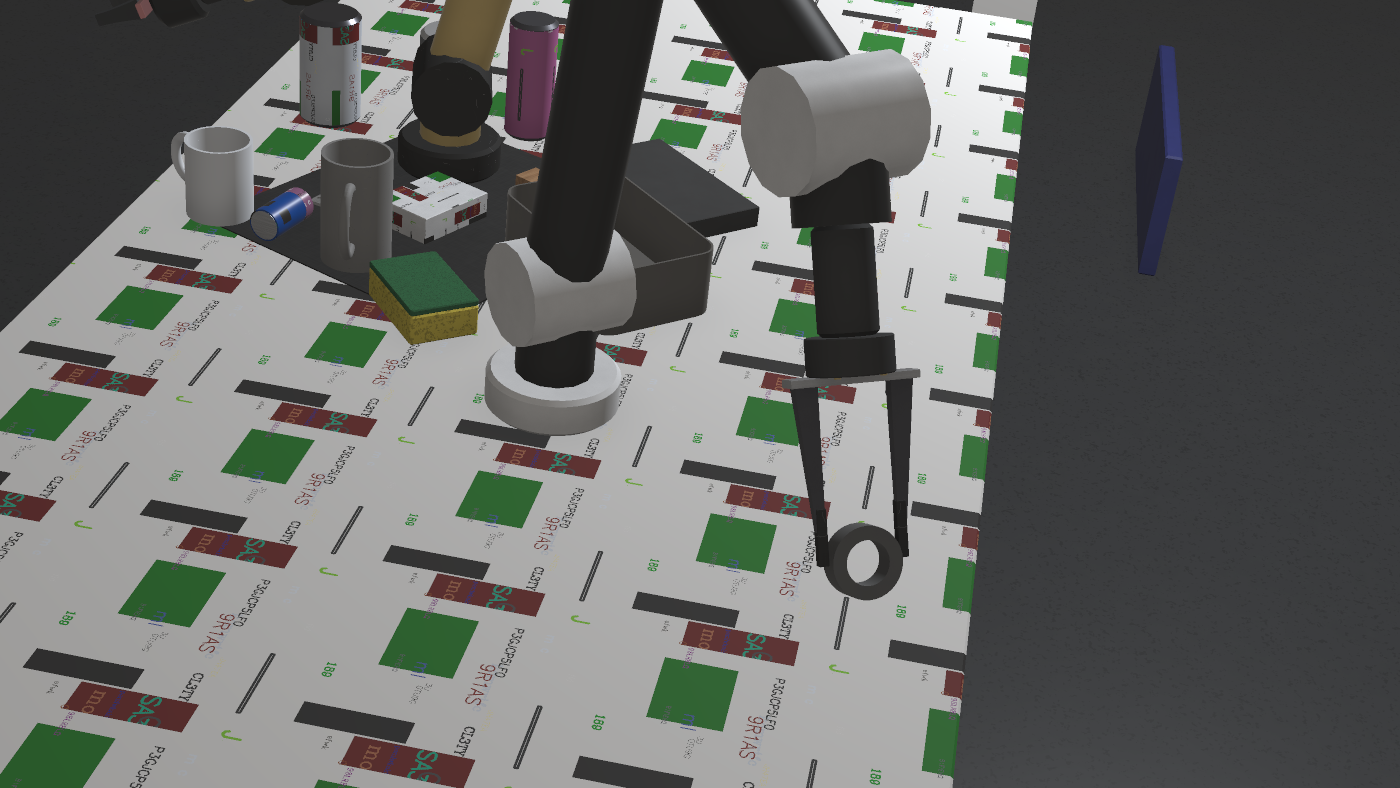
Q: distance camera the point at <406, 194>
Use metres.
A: about 2.01 metres
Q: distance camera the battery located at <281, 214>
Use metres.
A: about 1.94 metres
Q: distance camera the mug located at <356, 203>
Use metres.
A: about 1.88 metres
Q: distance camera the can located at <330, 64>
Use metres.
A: about 2.15 metres
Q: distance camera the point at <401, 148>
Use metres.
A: about 2.10 metres
